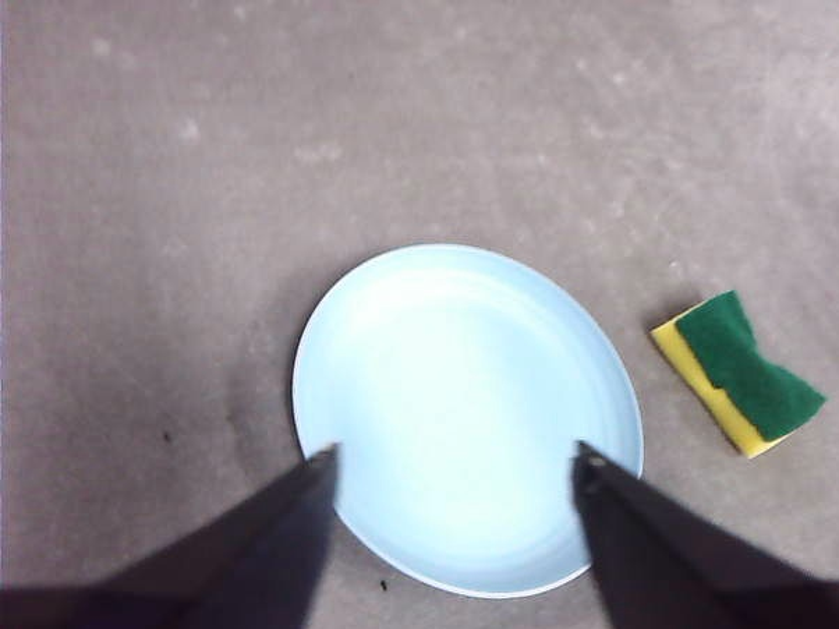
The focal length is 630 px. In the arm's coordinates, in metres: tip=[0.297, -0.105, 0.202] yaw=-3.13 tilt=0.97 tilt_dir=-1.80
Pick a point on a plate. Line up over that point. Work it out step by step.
Plate: at (467, 416)
Spot straight below the gripper: (317, 617)
Offset right in the image ≈ 0.069 m
Offset up in the image ≈ 0.105 m
Image right, in the arm's axes = (cos(yaw), sin(yaw)) = (cos(-3.13), sin(-3.13)) = (-1.000, -0.012)
Image up, in the arm's axes = (-sin(yaw), cos(yaw)) = (0.012, -1.000)
Move = offset right × image right + offset up × image up = 0.069 × (-1.000, -0.012) + 0.105 × (0.012, -1.000) = (-0.068, -0.106) m
New position = tip + move = (0.297, -0.105) + (-0.068, -0.106) = (0.229, -0.211) m
Length of the move = √((-0.068)² + (-0.106)²) = 0.126 m
Lined up already (within 0.02 m)? 0.126 ≥ 0.02, so no
